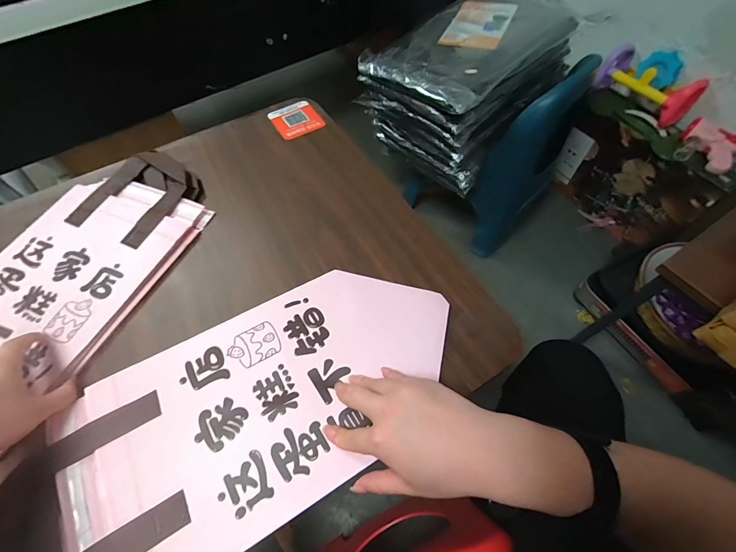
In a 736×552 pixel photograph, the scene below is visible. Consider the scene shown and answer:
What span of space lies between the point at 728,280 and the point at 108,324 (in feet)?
3.304

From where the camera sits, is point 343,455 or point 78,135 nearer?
point 343,455

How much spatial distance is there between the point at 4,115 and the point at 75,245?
790 millimetres

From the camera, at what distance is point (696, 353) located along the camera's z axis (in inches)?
31.27

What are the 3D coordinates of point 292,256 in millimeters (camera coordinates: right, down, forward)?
(-102, -26, 446)

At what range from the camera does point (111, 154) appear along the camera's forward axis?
3.623 feet

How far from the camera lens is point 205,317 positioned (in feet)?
1.340

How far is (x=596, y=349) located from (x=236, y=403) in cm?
108.0

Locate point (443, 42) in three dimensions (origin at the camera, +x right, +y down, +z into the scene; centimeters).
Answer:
(18.8, -57.8, 81.5)

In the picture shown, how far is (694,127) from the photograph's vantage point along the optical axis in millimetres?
836

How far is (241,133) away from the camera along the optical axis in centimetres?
58.1

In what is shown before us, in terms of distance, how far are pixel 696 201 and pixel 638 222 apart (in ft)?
0.562

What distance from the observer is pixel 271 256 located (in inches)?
17.65

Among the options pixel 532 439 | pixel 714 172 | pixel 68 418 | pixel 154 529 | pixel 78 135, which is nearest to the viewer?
pixel 532 439

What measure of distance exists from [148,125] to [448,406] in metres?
1.390

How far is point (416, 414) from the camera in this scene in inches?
10.04

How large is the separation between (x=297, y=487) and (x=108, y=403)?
21.6 cm

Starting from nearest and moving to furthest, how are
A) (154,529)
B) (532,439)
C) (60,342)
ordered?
(532,439)
(154,529)
(60,342)

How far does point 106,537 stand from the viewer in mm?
284

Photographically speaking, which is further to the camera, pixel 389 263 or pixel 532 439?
pixel 389 263

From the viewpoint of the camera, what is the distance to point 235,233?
46.9cm

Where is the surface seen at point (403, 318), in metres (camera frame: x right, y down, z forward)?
(0.042, 0.050, 0.386)
